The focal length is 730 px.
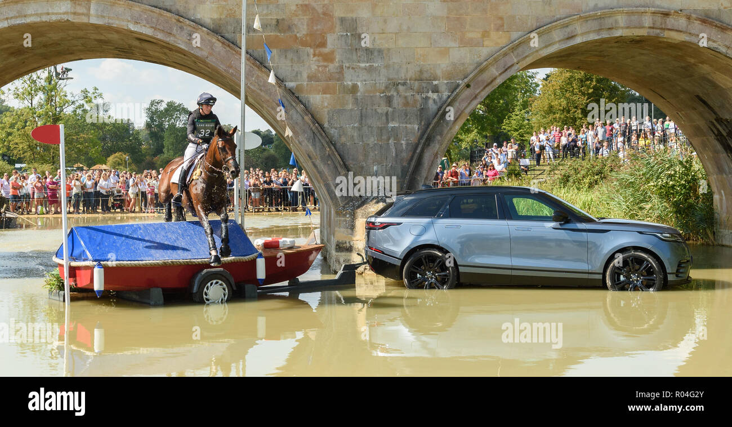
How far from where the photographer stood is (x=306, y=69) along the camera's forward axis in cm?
1282

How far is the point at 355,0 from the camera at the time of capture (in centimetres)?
1277

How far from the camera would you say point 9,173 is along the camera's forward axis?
140 ft

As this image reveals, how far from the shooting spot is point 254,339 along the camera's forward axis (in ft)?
24.0

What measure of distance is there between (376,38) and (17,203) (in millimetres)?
19938

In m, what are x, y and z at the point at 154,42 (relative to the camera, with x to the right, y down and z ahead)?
(-3.77, -3.05, 13.05)

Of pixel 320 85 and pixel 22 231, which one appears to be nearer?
pixel 320 85

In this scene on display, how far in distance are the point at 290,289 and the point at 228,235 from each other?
44.5 inches

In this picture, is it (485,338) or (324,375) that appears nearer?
(324,375)

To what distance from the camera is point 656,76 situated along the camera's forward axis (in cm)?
1623

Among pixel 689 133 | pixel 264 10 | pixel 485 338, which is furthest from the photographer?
pixel 689 133

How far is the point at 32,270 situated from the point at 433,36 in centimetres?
816

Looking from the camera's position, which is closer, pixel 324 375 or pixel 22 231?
pixel 324 375

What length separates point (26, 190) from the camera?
28.0 m

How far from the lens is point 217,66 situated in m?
12.6

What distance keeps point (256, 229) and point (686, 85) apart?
11.5 metres

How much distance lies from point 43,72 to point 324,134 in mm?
29847

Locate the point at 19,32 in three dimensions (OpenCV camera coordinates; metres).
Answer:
(-6.06, -3.16, 12.81)

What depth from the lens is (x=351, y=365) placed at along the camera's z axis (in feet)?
20.4

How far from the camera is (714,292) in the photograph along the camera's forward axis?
10.1 meters

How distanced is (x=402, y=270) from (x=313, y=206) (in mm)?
20277

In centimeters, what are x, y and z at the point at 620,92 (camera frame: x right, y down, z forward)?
(1429, -682, 4112)

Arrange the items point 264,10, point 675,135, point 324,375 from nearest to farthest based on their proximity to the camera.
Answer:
point 324,375, point 264,10, point 675,135
